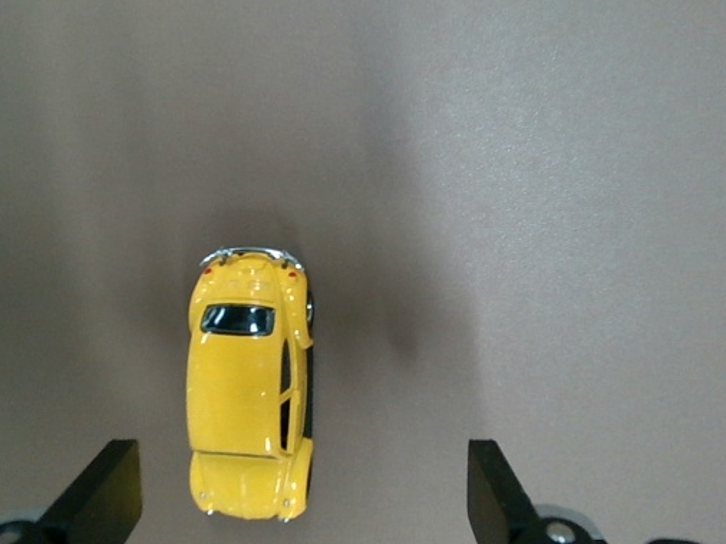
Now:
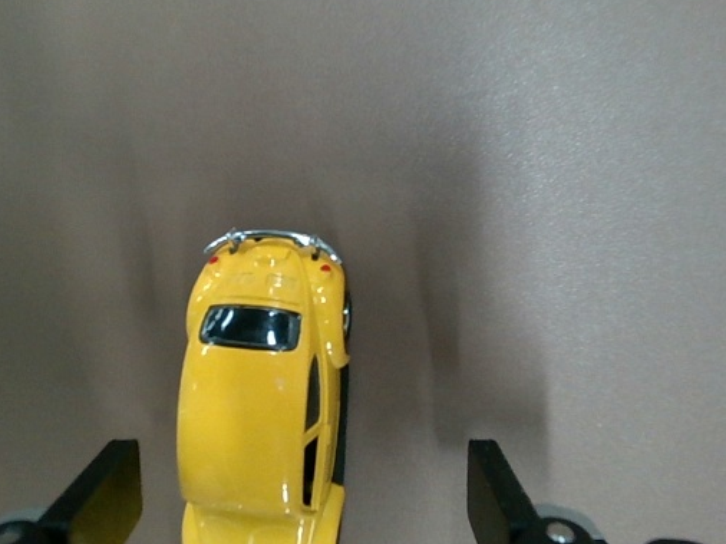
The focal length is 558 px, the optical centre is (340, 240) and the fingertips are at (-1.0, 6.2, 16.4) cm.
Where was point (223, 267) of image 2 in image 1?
[215, 276]
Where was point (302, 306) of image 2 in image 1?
[275, 303]
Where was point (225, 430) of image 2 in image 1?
[221, 399]
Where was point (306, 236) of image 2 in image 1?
[277, 250]
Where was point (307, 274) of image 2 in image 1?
[279, 279]
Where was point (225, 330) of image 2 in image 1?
[219, 323]
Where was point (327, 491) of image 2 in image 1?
[299, 442]
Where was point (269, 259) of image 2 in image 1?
[249, 269]
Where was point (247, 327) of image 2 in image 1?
[235, 320]
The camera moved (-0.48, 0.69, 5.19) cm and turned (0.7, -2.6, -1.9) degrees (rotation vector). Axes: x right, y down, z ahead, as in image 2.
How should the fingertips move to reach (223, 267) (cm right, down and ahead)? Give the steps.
Same point in image 1: (215, 276)
Lens distortion: small
Corrected for the turn = (215, 276) rotated by (-0.7, 2.6, 1.9) degrees = (240, 279)
Shift in x = 240 - 223 = 17 px
Pixels from centre = 240 - 340 = -100 px
Depth = (focal length * move right - pixels from centre * move ahead) / shift = (558 * (-0.48) - (-100) * 5.19) / 17 = (-267.84 - (-519)) / 17 = 251.16 / 17 = 14.8 cm
Right of the camera = (x - centre x) * depth / focal length = (223 - 340) * 14.8 / 558 = -3.1 cm
Down from the camera = (y - centre y) * depth / focal length = (267 - 240) * 14.8 / 558 = 0.7 cm
Offset = (right, down, depth) - fingertips = (-3.1, 0.7, 14.8) - (-1.0, 6.2, 16.4) = (-2.1, -5.5, -1.6) cm
Between the fingers? no
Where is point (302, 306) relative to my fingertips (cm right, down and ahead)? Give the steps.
Same point in image 1: (275, 303)
Lens distortion: small
Corrected for the turn = (275, 303) rotated by (-0.7, 2.6, 1.9) degrees = (298, 308)
Shift in x = 298 - 302 = -4 px, too small to triangulate
Depth: about 14.8 cm
Right of the camera = (x - centre x) * depth / focal length = (302 - 340) * 14.8 / 558 = -1.0 cm
Down from the camera = (y - centre y) * depth / focal length = (306 - 240) * 14.8 / 558 = 1.8 cm
Offset = (right, down, depth) - fingertips = (-1.0, 1.8, 14.8) - (-1.0, 6.2, 16.4) = (0.0, -4.4, -1.6) cm
Between the fingers? no
